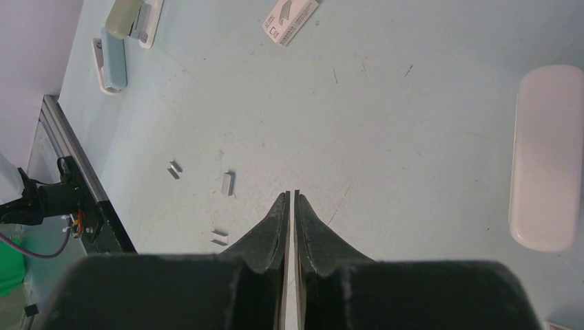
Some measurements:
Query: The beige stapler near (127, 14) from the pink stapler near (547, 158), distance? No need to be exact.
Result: Approximately 488mm
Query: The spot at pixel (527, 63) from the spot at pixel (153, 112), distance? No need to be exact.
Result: Approximately 457mm
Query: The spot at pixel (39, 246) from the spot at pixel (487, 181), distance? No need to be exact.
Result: Approximately 1033mm
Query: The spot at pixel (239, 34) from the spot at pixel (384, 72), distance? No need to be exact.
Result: Approximately 187mm
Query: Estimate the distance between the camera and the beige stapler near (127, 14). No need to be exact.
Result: Approximately 405mm
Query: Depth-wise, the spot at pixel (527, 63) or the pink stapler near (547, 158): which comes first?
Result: The pink stapler near (547, 158)
